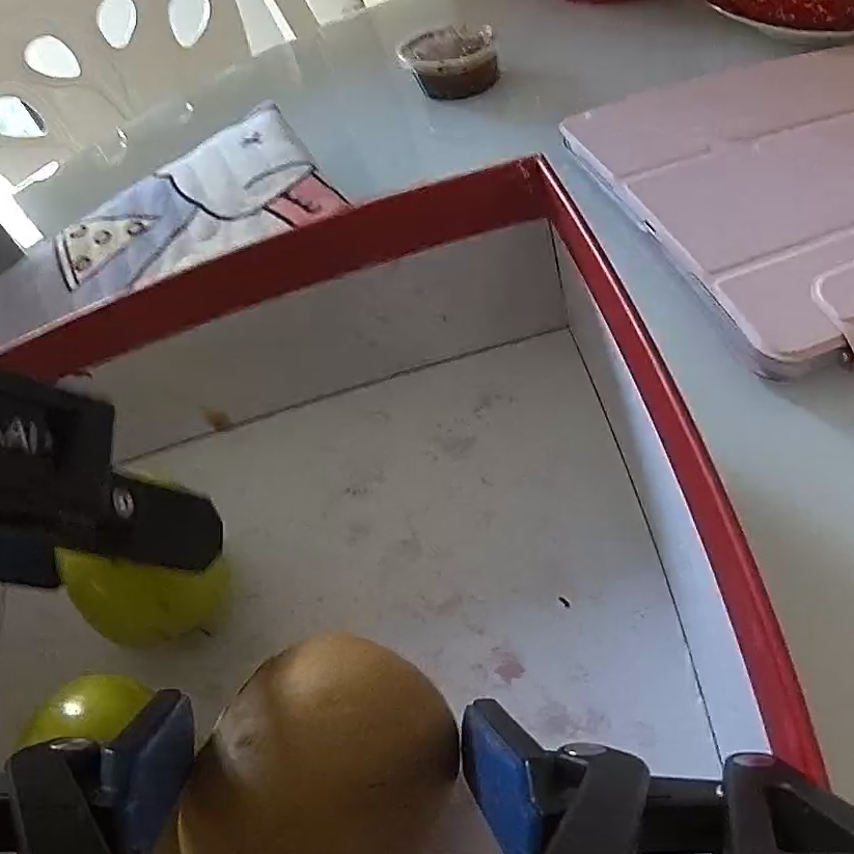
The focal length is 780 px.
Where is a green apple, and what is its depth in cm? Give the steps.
Pixel: (133, 603)
Edges: (70, 597), (227, 602)
Size in pixels = √((227 - 70)² + (602 - 597)²) = 157 px
True size ≈ 4.3 cm
Distance from the camera = focal length × true size / size in pixels = 780 × 4.3 / 157 = 21.4 cm
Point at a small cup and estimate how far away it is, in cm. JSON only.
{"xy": [457, 64], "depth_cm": 35.7}
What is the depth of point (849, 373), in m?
0.215
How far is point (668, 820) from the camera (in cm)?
8.4
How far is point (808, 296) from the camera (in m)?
0.222
